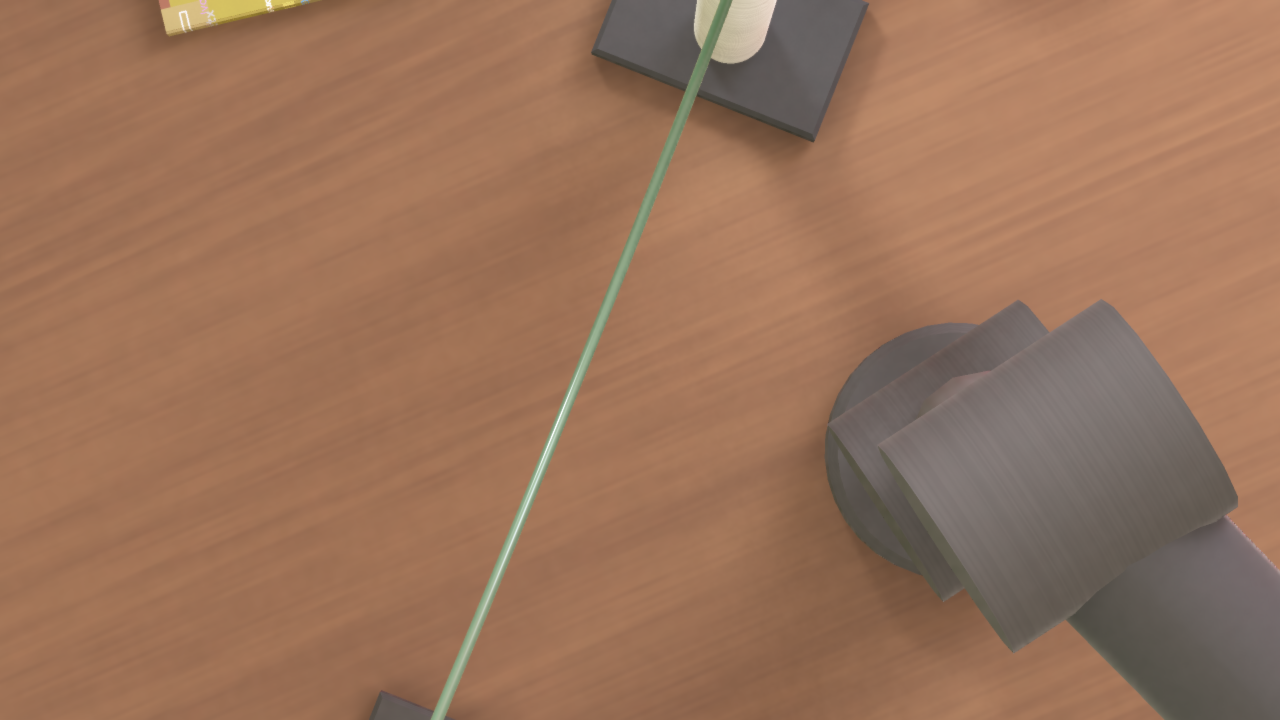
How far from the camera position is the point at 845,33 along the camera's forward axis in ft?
5.840

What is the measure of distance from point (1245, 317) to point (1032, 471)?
0.457 metres

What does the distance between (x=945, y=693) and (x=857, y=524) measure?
0.085 m

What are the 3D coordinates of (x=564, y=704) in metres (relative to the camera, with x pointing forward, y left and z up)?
(1.789, 0.031, -0.140)

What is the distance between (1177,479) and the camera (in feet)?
4.467

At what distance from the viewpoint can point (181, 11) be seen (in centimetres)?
178.5

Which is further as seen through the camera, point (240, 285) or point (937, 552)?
point (240, 285)

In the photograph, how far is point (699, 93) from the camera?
1.781m

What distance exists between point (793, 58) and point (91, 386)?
1.030 ft

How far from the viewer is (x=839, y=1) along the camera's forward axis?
1780 millimetres

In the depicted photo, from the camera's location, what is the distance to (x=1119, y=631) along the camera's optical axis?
1391 mm

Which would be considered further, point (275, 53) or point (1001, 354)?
point (275, 53)

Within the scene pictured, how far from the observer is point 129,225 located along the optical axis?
5.883ft

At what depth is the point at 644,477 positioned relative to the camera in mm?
1791

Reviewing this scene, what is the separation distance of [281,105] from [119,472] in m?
0.163

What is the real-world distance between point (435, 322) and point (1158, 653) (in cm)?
48.2

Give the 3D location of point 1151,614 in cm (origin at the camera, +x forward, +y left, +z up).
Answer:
(138.5, -16.0, -8.0)

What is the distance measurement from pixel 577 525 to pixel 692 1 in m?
0.217

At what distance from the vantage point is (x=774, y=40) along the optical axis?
5.840ft

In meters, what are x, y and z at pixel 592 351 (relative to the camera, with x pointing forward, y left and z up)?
(1.529, 0.016, 0.003)
